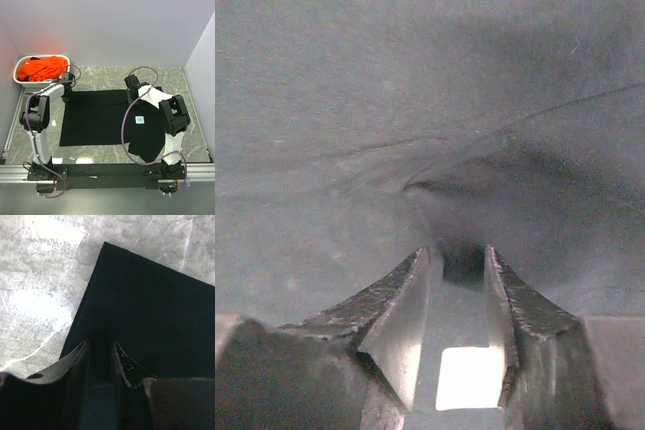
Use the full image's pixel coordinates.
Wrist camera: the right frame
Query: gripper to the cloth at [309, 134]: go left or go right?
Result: left
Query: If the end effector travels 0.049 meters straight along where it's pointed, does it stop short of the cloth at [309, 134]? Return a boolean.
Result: false
